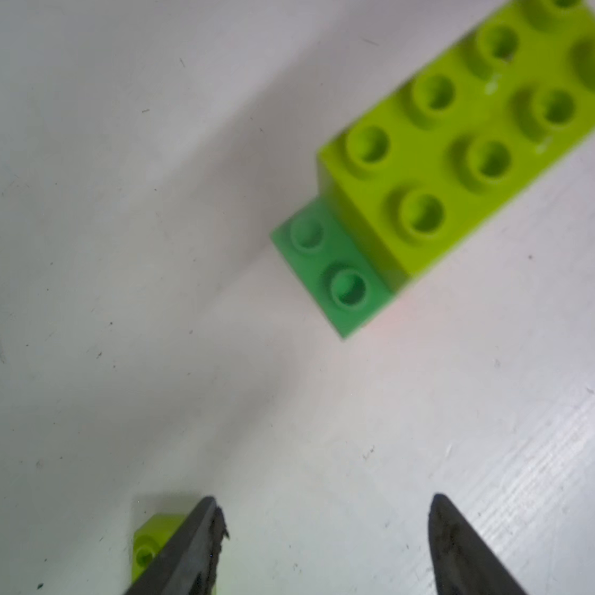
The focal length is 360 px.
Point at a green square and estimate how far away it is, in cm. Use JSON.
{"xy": [334, 271], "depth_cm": 8.6}
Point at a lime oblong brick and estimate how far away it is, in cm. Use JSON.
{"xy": [426, 165], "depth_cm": 7.1}
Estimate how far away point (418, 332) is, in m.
0.182
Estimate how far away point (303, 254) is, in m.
0.086
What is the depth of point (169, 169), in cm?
19.4
